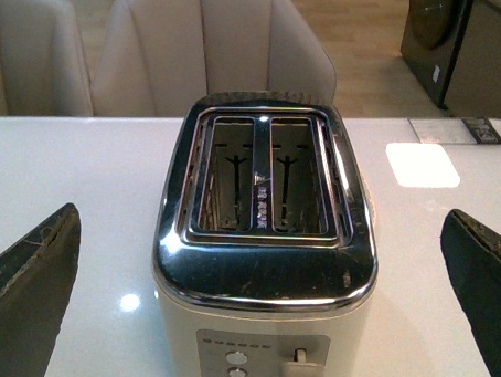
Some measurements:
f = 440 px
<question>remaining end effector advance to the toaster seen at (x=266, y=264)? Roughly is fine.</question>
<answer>Approximately 0.12m</answer>
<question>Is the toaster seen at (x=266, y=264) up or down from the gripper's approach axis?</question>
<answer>Down</answer>
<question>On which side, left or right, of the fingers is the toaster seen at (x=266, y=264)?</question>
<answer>Right</answer>
